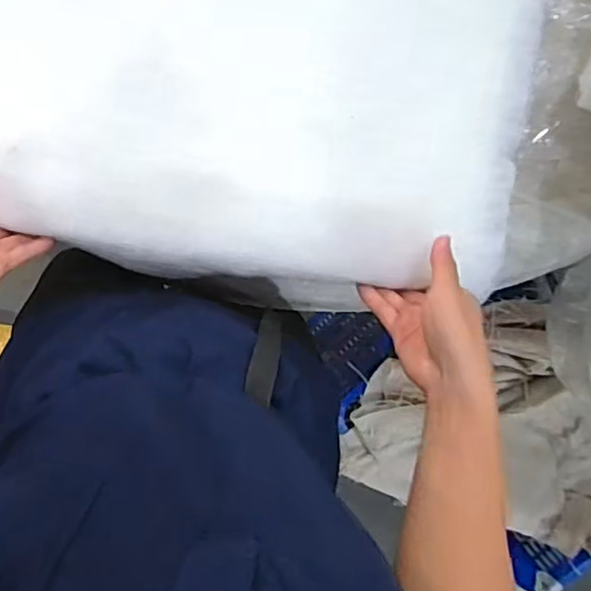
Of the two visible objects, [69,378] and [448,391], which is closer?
[69,378]

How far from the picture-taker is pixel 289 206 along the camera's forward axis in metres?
0.559

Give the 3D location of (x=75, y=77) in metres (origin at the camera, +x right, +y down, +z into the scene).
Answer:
(-0.202, -0.202, 0.484)

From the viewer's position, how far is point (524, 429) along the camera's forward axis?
141.5 centimetres

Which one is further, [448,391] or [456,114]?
[456,114]

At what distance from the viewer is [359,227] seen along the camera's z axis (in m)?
0.580

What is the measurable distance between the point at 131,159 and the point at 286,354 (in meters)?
0.230

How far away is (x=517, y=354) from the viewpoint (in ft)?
3.727

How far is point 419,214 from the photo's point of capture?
0.594 m

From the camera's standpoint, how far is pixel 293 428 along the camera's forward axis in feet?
1.582

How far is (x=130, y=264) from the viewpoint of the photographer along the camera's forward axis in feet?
1.819

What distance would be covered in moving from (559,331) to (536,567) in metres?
0.679

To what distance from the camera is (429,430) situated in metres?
0.530

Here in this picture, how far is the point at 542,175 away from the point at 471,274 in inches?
6.45

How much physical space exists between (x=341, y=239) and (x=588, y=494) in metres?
1.115

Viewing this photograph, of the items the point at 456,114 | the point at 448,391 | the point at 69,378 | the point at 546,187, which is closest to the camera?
the point at 69,378

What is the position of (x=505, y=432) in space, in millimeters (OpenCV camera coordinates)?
(411, 273, 1413)

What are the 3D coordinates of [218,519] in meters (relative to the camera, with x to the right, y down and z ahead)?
(-0.037, 0.096, 0.267)

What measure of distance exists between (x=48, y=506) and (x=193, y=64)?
0.396 meters

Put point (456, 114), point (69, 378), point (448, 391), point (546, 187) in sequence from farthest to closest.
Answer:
point (546, 187)
point (456, 114)
point (448, 391)
point (69, 378)

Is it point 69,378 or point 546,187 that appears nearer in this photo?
point 69,378

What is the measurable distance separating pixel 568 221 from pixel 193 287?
419 millimetres

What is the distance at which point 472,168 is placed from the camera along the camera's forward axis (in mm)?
594
